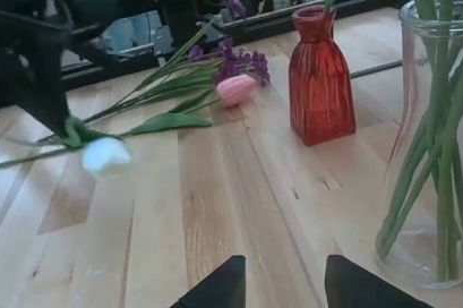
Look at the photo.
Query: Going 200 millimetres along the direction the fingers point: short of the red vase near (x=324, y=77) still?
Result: yes
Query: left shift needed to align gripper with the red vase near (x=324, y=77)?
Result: no
